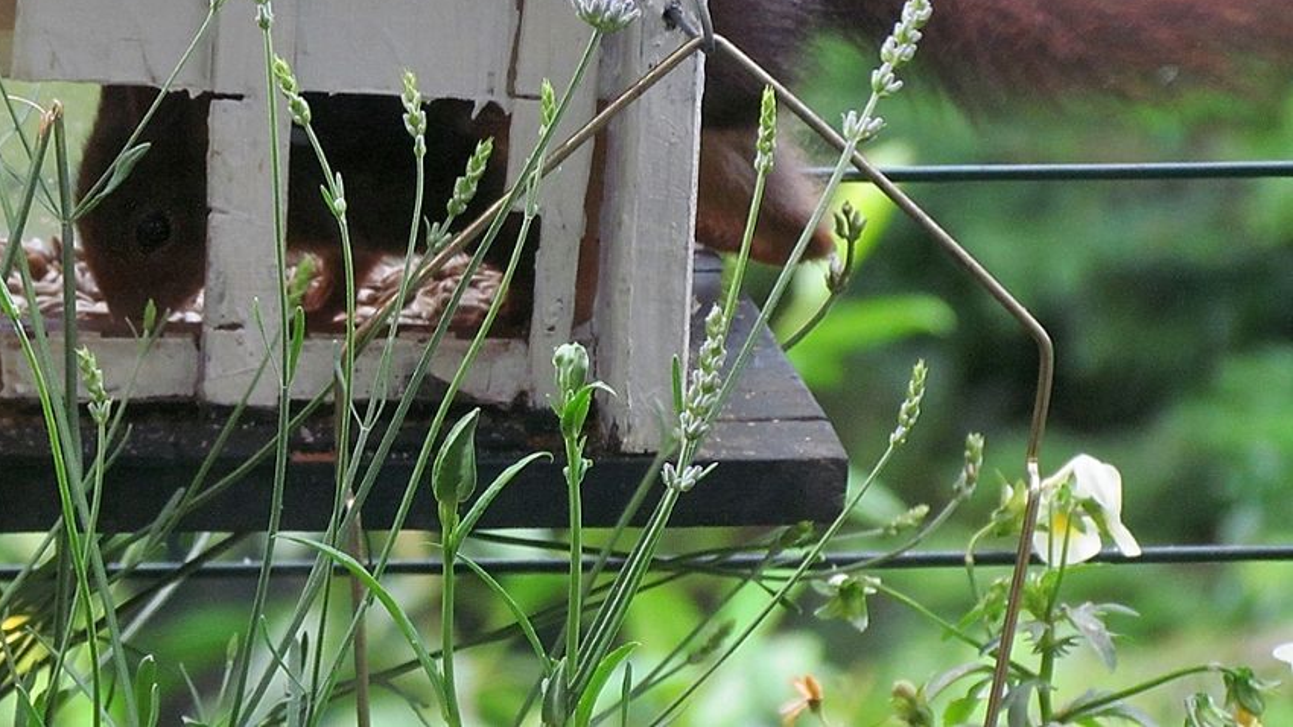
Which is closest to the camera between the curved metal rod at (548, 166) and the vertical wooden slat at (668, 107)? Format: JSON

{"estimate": "curved metal rod"}

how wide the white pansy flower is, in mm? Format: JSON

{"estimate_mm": 30}

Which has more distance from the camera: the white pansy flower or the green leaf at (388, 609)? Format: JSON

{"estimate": "white pansy flower"}

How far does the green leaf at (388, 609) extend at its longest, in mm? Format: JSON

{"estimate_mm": 53}

